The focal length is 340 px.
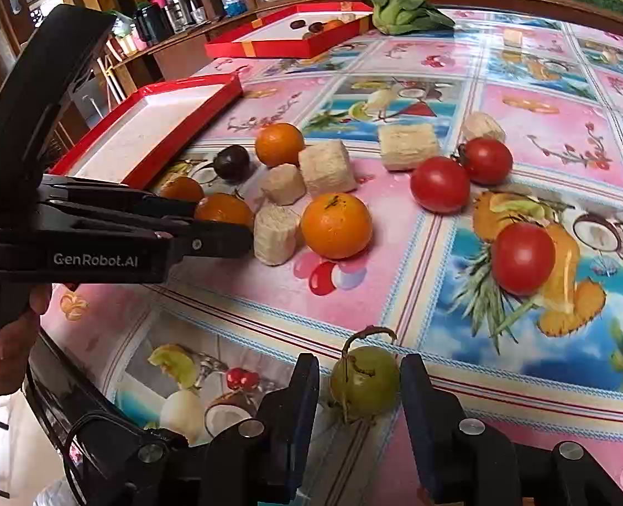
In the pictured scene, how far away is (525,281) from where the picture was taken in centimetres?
12.4

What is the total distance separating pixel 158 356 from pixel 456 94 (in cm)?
31.0

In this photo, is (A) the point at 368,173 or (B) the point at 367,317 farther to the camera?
(A) the point at 368,173

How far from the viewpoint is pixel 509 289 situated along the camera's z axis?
0.430ft

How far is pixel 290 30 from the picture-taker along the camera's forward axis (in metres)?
0.542

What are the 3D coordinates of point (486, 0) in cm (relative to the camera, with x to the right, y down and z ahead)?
(58.9, -94.7, 86.7)

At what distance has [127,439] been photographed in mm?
135

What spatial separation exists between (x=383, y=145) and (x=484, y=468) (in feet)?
0.599

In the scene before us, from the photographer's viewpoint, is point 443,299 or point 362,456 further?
point 443,299

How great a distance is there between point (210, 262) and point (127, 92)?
227.4 cm

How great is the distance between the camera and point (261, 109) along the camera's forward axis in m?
0.335

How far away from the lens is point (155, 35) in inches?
54.23

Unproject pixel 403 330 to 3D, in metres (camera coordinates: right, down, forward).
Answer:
(0.040, 0.034, 0.142)

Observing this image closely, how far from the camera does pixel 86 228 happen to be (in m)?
0.106

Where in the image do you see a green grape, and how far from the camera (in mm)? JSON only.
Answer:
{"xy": [366, 381], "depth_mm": 112}

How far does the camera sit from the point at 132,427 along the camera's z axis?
0.460ft

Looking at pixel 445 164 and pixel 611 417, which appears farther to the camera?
pixel 445 164

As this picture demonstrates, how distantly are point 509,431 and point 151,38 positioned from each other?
1974 millimetres
